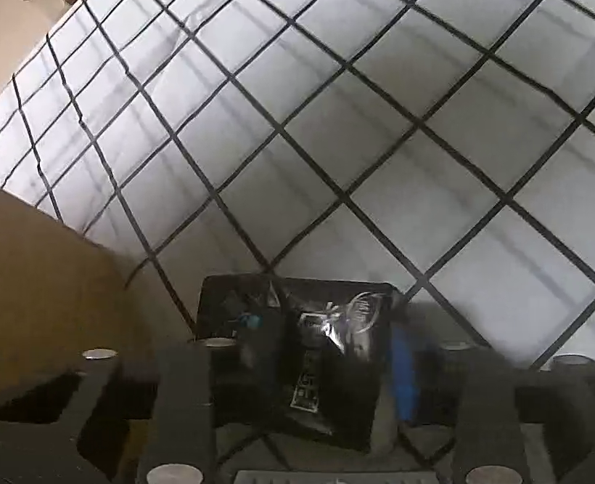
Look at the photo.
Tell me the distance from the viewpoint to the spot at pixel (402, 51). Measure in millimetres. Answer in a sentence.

Relative to the camera, the spot at pixel (402, 51) sits at a depth of 214 mm.

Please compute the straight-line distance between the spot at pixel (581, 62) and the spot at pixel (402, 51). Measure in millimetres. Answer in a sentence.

The distance from the spot at pixel (581, 62) to the spot at pixel (402, 51) is 75 mm.

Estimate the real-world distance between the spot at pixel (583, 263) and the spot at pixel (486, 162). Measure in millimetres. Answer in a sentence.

The distance from the spot at pixel (583, 263) to the spot at pixel (486, 162) is 51 mm.

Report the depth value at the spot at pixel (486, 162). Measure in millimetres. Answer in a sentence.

The picture puts the spot at pixel (486, 162) at a depth of 183 mm.

